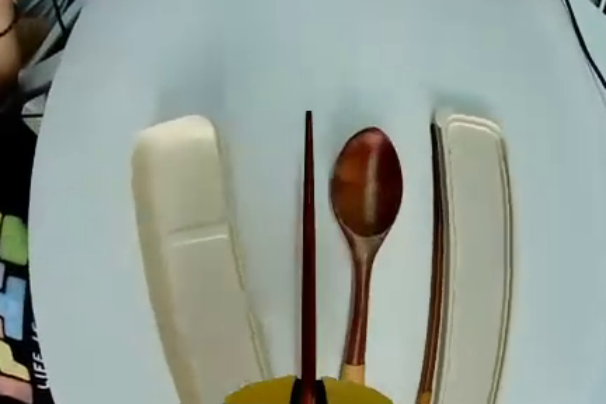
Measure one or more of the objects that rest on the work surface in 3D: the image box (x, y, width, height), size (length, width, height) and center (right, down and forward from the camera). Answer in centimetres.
1. brown wooden spoon: [330, 128, 73, 255], [14.1, 3.7, 1.7], [3.3, 3.1, 15.1] cm

